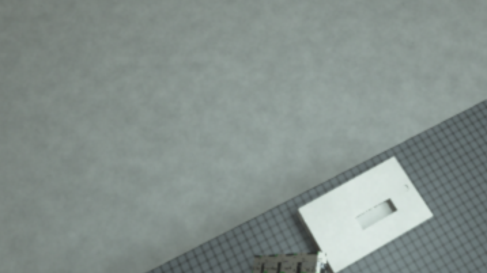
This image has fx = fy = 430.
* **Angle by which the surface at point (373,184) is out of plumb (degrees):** 90
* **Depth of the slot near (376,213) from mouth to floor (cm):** 2.3
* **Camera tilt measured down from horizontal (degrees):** 70
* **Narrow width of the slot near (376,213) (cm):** 2.0
